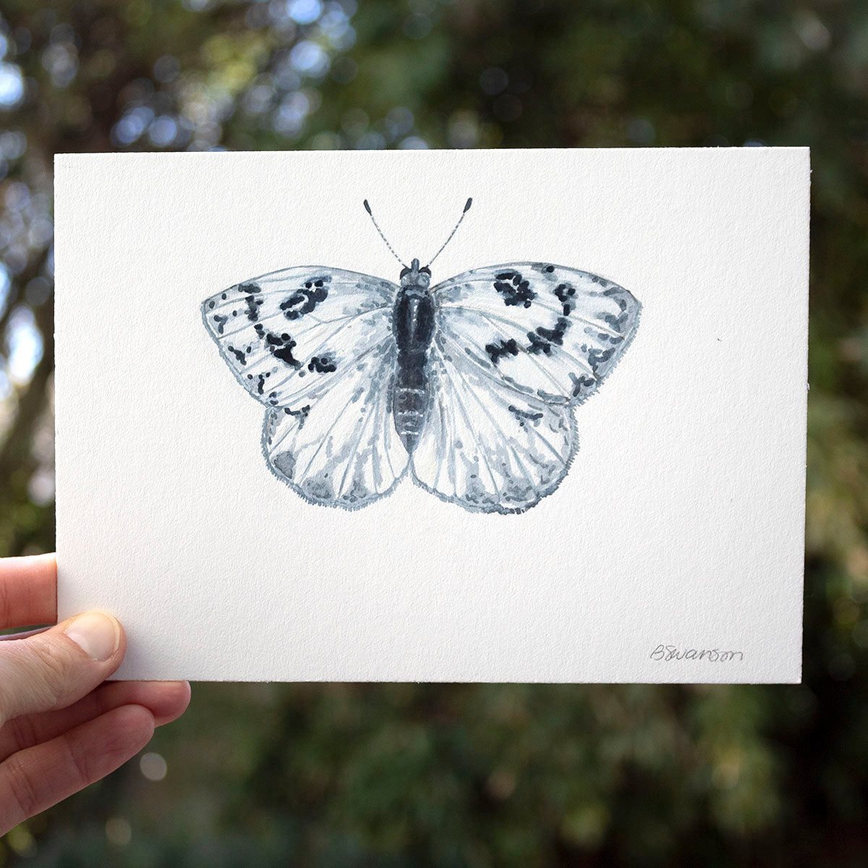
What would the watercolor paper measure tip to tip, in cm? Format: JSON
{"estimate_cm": 17.7}
